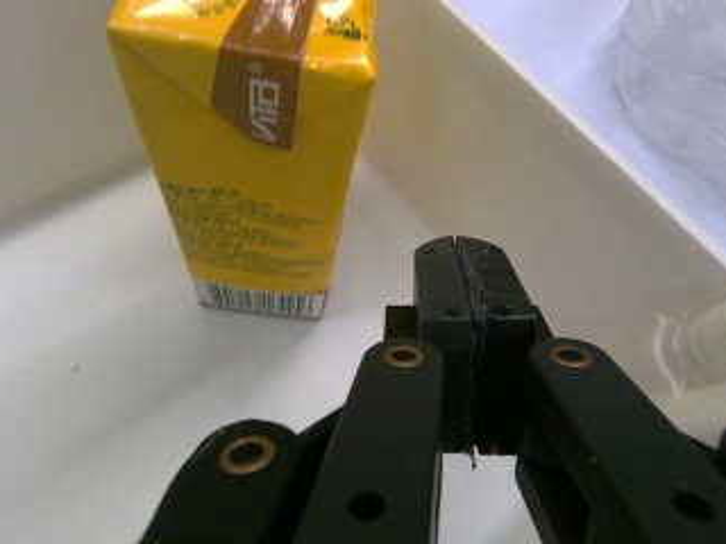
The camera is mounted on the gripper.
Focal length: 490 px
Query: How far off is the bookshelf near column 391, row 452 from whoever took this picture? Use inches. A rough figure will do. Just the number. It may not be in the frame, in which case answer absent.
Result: absent
Query: How far away from the viewer does pixel column 237, row 300 sit? Use inches. A rough figure will do. Just the number.
Result: 6
Query: Is the upright yellow carton near column 248, row 159 out past 7.8 inches from the camera? Answer yes or no. It may not be in the frame, in which case answer absent.
Result: No.
Query: what is distance of pixel column 7, row 243 to the camera
Use inches. A rough figure will do. Just the number.
Result: 7
